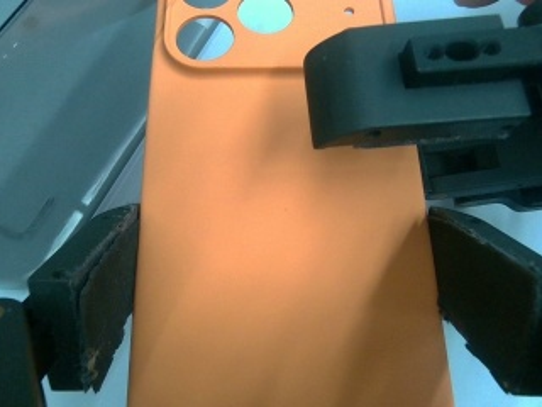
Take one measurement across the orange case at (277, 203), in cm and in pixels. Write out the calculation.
Physical span ≈ 6.9 cm
Endpoints: (143, 203), (424, 203)
Span in pixels = 424 - 143 = 281 px
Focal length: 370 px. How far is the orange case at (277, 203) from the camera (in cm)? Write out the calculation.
Depth = focal length · physical span / span in pixels = 370 · 6.9 / 281 = 9.1 cm
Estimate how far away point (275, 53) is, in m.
0.10
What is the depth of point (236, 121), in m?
0.09
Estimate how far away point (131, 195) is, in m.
0.17
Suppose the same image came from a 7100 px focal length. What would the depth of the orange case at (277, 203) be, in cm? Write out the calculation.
Depth = focal length · physical span / span in pixels = 7100 · 6.9 / 281 = 174.3 cm
